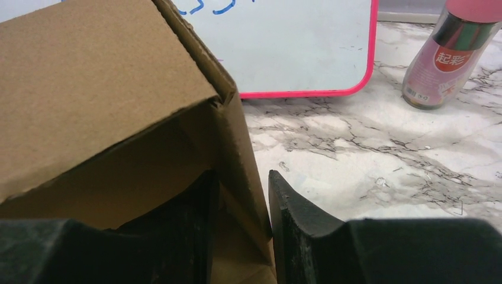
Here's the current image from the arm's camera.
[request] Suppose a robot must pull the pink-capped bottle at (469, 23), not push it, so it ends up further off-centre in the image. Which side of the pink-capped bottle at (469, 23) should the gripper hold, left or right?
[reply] right
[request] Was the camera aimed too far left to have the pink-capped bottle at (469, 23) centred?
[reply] yes
